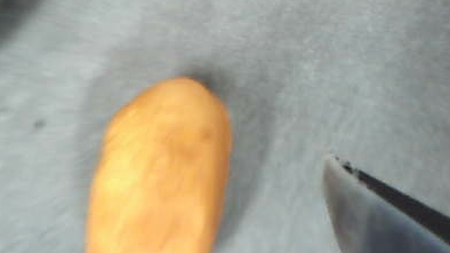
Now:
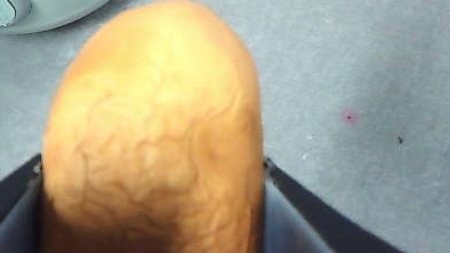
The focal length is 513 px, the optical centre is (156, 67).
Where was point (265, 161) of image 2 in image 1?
on the gripper
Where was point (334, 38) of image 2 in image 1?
[318, 96]
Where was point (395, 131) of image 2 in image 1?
out of view
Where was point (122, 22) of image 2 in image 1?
moved
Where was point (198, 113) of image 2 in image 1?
moved
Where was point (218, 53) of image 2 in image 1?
moved
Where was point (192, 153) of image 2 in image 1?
moved
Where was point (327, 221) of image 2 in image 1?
on the gripper
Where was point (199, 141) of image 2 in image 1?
moved
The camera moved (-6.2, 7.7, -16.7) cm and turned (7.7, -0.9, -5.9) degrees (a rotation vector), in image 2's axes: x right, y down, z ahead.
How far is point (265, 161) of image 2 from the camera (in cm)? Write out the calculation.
In image 1: it moves with the camera, so can't triangulate
Depth ≈ 12.6 cm
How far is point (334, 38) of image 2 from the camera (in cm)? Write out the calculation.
In image 1: (318, 96)
Lens distortion: small
With the camera's turn undone = (318, 96) rotated by (-7.7, 0.9, 5.9) degrees = (323, 184)
Disparity in y = 184 - 38 = 146 px
Pixels from centre = 184 - 67 = 117 px
Depth = (focal length · move down - pixels from centre · move ahead) / disparity = (513 · 7.7 - 117 · (-16.7)) / 146 = (3950.1 - (-1953.9)) / 146 = 5904 / 146 = 40.4 cm
